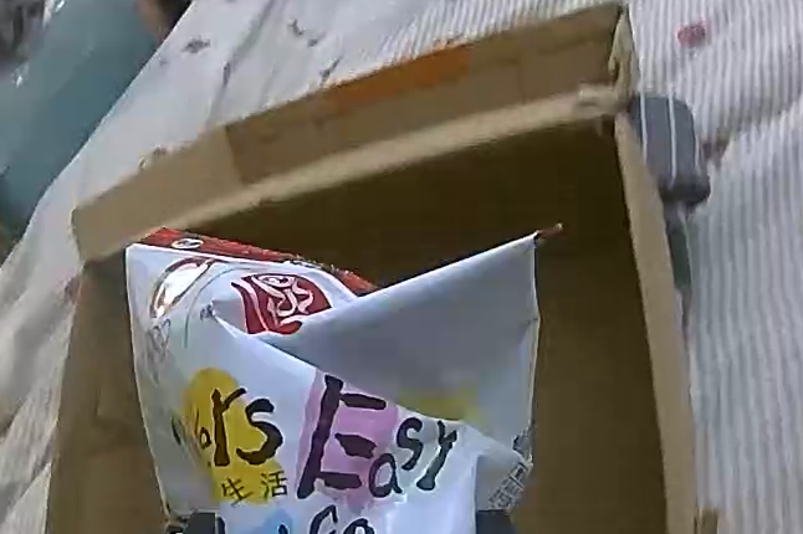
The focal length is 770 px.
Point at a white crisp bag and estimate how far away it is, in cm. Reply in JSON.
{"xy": [348, 424], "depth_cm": 11.3}
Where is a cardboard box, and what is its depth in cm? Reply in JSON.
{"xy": [430, 160], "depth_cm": 29.7}
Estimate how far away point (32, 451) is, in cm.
54.0
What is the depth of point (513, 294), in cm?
12.6
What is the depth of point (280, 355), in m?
0.115
